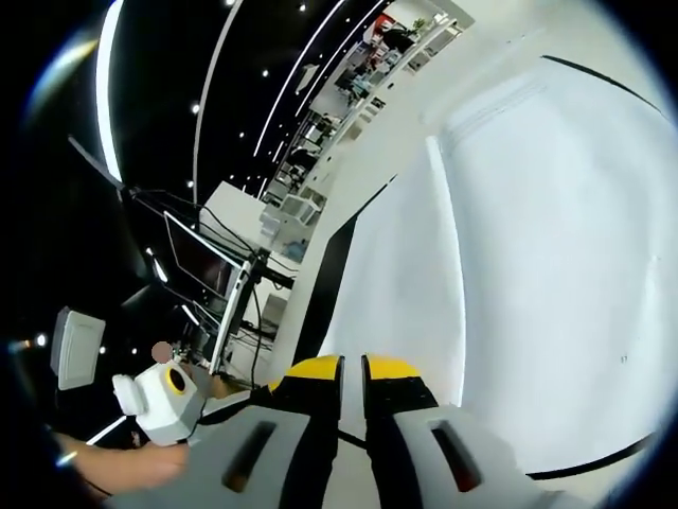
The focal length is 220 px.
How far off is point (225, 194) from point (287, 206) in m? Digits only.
2.01

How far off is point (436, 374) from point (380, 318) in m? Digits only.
0.08

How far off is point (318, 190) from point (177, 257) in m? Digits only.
2.45

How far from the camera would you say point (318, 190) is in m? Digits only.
2.85

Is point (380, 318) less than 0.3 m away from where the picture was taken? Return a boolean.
true

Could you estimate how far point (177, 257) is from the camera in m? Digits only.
0.57

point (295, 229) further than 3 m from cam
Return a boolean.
true

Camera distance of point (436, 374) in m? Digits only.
0.10

